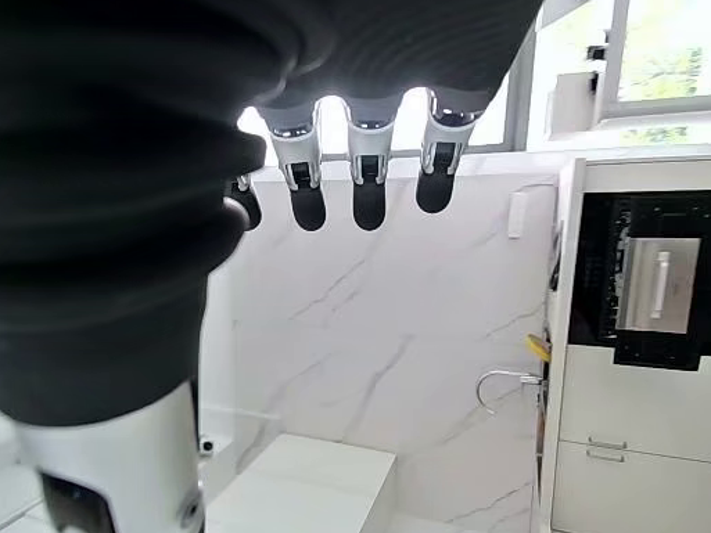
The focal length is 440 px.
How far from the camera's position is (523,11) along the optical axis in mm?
76

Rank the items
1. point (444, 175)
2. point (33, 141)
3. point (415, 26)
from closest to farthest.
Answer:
point (33, 141), point (415, 26), point (444, 175)

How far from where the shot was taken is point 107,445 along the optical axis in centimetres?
6.1

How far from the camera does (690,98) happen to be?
128.8 cm

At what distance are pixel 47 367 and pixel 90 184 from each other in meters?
0.025

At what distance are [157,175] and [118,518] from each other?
52 millimetres

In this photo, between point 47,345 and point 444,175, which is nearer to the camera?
point 47,345

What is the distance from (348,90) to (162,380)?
0.206 ft

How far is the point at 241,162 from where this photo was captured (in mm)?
65

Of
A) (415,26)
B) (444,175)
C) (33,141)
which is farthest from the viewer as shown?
(444,175)

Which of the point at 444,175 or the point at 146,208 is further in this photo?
the point at 444,175

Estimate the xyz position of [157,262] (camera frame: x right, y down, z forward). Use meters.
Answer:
(-0.026, 0.000, 0.056)

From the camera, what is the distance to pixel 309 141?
5.50 inches

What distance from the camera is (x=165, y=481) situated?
2.67 inches

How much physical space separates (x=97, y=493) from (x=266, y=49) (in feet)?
0.220

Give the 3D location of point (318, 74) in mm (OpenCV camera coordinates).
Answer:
(-7, -35, 80)

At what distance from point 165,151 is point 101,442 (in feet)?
0.136

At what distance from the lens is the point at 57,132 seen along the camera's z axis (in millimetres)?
46

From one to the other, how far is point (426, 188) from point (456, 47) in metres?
0.104

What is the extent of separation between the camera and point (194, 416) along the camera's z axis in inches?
2.83

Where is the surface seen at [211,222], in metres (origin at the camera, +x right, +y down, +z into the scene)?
(-0.021, -0.006, 0.064)

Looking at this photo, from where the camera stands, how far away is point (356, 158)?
0.164 metres
